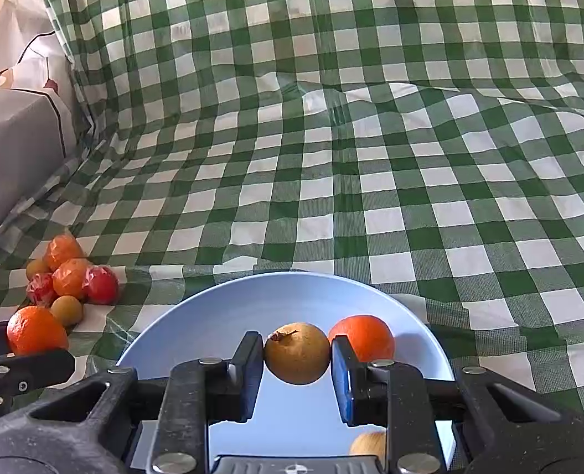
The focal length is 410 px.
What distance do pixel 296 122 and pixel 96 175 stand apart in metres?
0.288

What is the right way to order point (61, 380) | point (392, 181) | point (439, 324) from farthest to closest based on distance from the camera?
point (392, 181)
point (439, 324)
point (61, 380)

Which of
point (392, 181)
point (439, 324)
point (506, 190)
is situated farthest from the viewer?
point (392, 181)

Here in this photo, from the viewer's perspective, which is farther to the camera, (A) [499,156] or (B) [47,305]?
(A) [499,156]

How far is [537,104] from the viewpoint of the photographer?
42.5cm

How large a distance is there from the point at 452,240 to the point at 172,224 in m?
0.268

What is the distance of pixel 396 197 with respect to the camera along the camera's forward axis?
1.252 feet

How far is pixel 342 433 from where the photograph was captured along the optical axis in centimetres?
20.9

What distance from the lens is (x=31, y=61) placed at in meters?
0.570

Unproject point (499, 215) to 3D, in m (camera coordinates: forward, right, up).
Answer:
(0.336, 0.183, 0.020)

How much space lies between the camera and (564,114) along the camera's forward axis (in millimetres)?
395

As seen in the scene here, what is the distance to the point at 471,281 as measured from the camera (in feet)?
0.941

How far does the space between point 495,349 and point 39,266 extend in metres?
0.400

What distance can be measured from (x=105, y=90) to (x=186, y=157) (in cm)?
23.0

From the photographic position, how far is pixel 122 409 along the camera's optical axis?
76 millimetres

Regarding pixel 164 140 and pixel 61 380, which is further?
pixel 164 140

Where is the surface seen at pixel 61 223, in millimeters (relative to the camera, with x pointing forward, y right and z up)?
(447, -279, 18)

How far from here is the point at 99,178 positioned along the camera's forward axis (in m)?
0.503

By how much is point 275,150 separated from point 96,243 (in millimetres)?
233

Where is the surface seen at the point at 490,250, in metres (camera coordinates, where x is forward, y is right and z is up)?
(0.308, 0.160, -0.010)

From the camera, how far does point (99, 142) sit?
23.42 inches

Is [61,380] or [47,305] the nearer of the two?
[61,380]

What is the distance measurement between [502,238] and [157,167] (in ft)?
1.346
